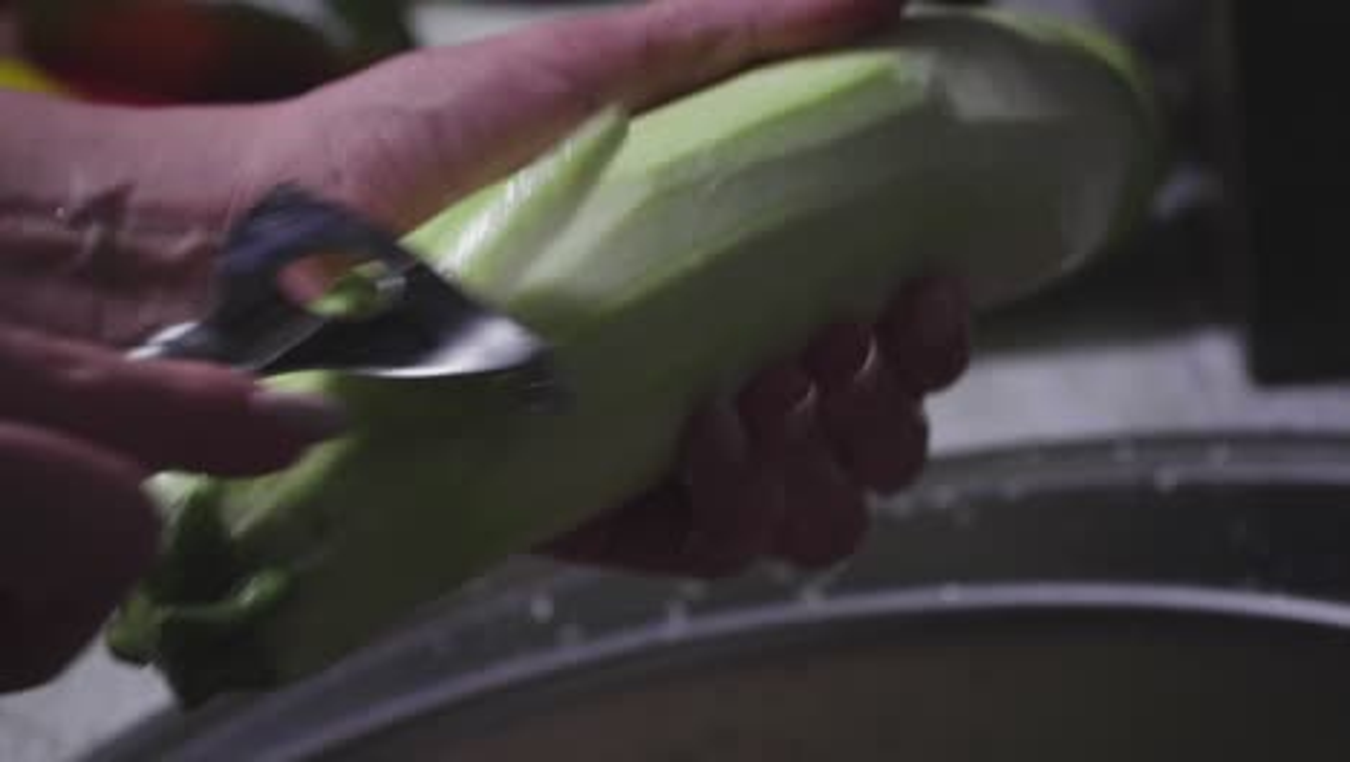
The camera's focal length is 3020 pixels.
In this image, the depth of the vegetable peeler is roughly 583 millimeters.
